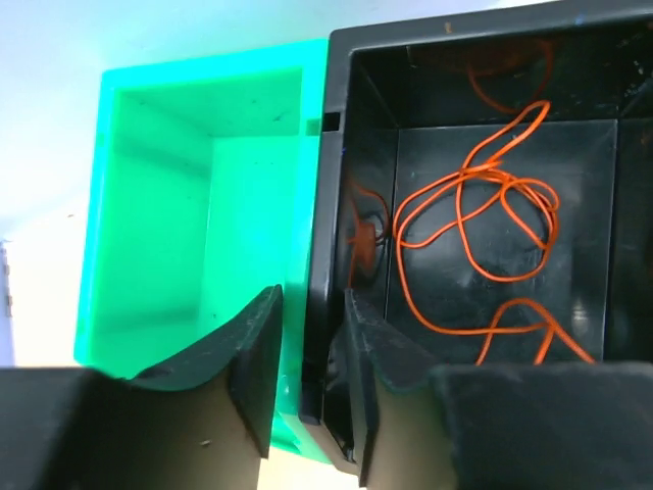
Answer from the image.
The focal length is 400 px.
- Find the distance between the glossy black bin at (368,153) and point (327,409). (Unit: centimeters)
- approx. 10.2 cm
- Distance of the green bin at (205,205) from camera < 40 cm?
- yes
- Please give distance of the green bin at (205,205) from point (304,97). (Unit: centimeters)
- approx. 12.7 cm
- which one closer to camera, the glossy black bin at (368,153) or point (163,312)?
- the glossy black bin at (368,153)
- How far away from the viewer does point (304,97) sit in centimeters?
- approx. 14.9 cm
- Next, the distance between point (285,157) and point (163,312). (Unit: centimeters)
- approx. 11.4 cm
- From the camera, how far is point (44,62) in centimeters?
- approx. 33.8 cm
